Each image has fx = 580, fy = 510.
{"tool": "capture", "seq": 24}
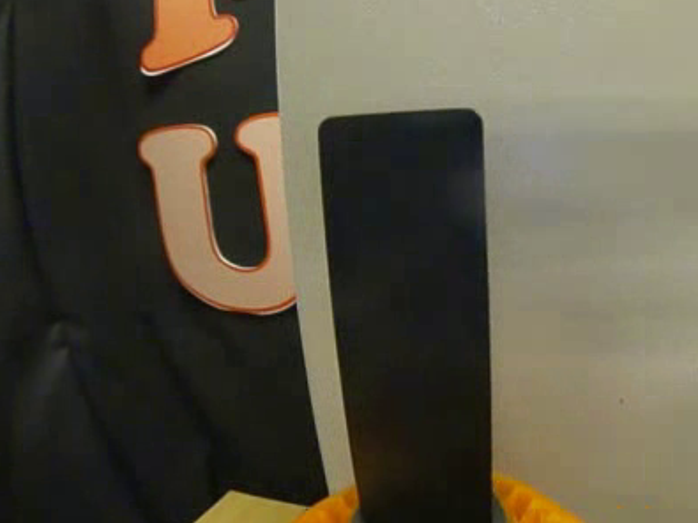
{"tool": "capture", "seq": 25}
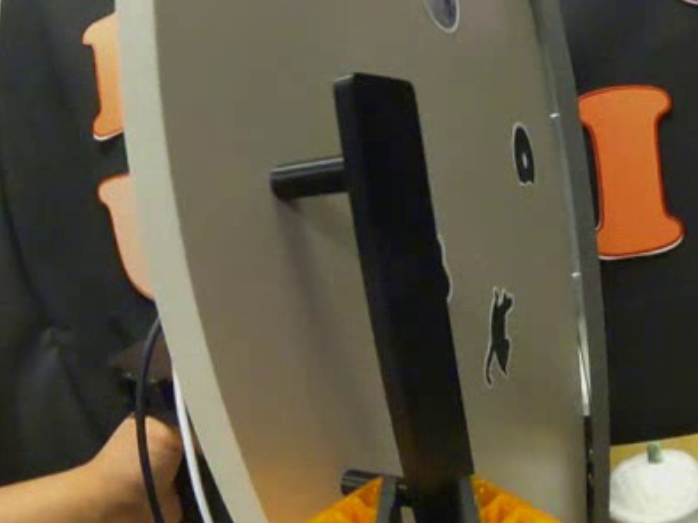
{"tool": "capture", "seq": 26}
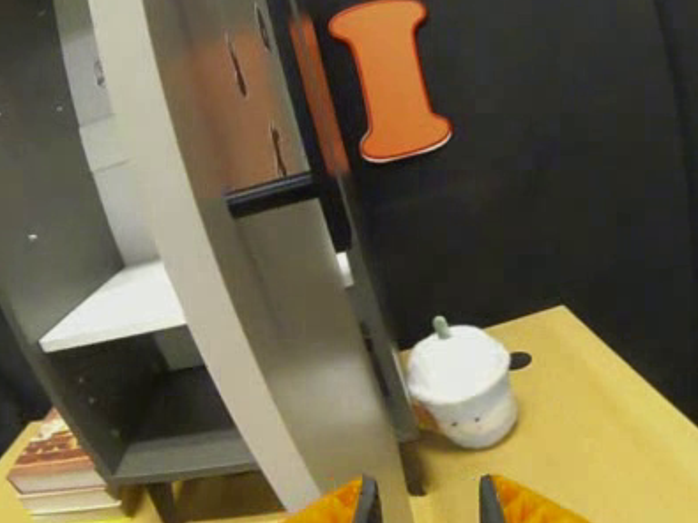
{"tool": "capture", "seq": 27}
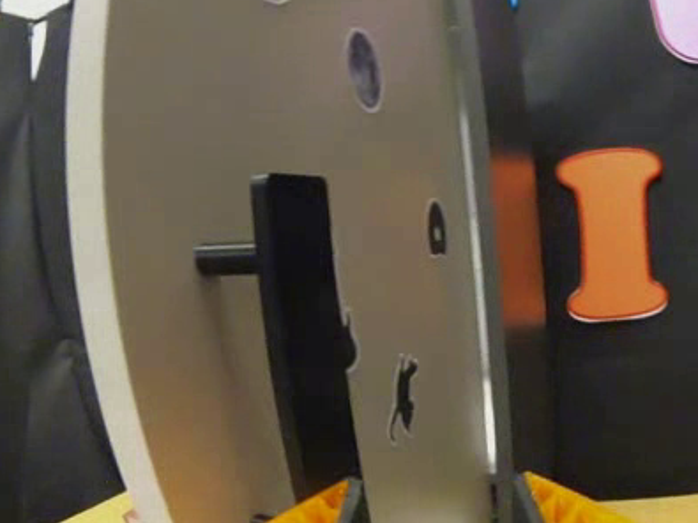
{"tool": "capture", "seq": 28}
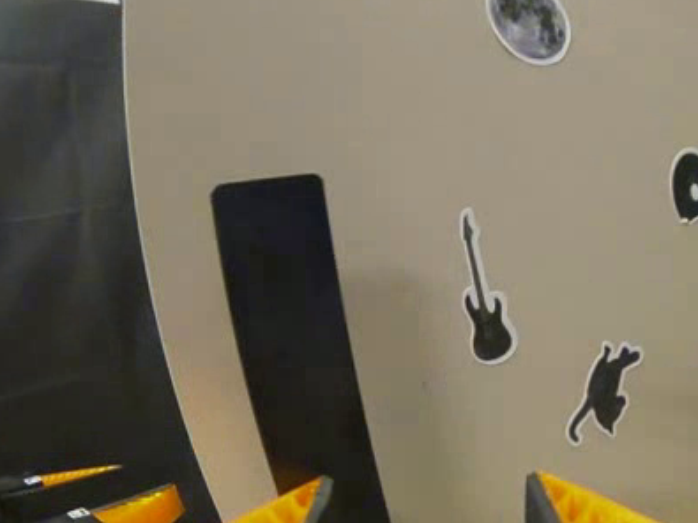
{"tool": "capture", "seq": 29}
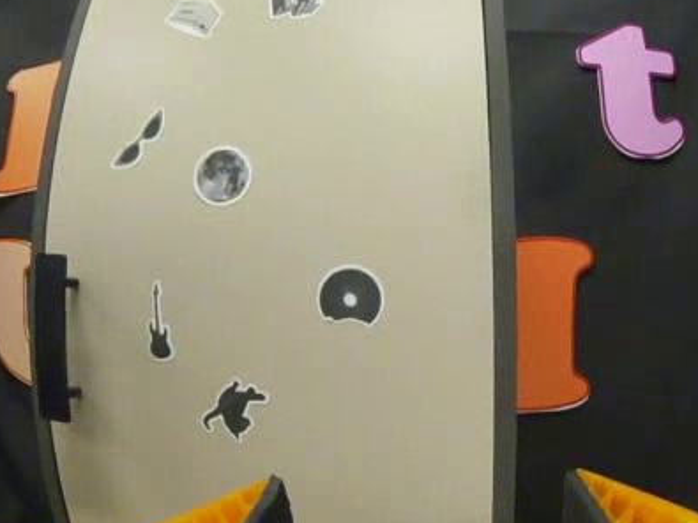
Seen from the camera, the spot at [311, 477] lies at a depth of 37.7 cm.
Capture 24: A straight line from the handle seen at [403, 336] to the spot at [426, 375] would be 1.1 cm long.
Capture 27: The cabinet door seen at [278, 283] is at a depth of 12.3 cm.
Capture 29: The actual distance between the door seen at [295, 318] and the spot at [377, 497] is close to 15.6 cm.
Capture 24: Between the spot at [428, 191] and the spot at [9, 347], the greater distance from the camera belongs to the spot at [9, 347].
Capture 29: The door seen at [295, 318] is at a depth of 38.7 cm.
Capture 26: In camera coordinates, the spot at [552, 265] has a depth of 79.8 cm.
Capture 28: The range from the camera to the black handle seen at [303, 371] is 15.9 cm.
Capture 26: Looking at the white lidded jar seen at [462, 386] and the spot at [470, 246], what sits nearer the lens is the white lidded jar seen at [462, 386].
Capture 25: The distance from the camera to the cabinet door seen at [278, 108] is 13.4 cm.
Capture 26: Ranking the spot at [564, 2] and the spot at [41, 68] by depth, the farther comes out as the spot at [564, 2].
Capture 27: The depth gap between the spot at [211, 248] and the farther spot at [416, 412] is 13.7 cm.
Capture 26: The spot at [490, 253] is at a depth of 78.5 cm.
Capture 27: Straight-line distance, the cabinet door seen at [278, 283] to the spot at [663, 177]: 62.1 cm.
